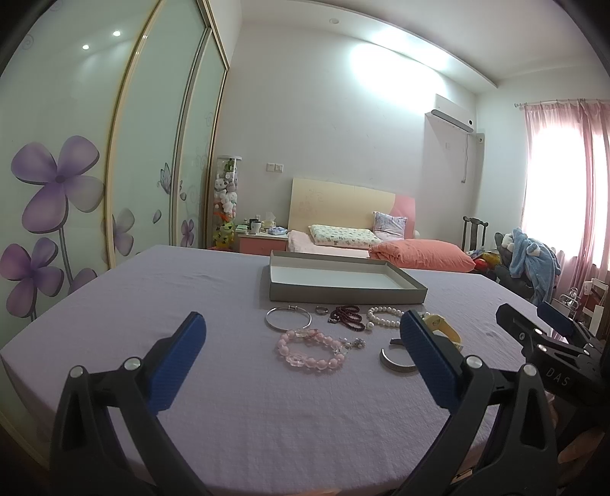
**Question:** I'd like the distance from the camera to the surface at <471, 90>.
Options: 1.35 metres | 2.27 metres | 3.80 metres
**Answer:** 2.27 metres

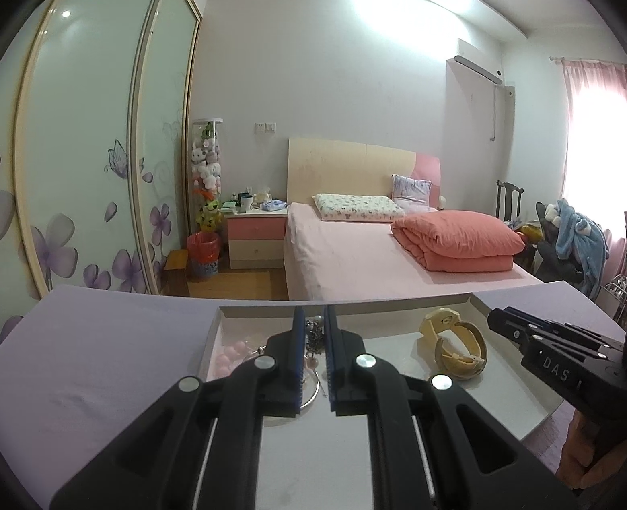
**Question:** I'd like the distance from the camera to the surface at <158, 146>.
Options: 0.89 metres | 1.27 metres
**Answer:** 1.27 metres

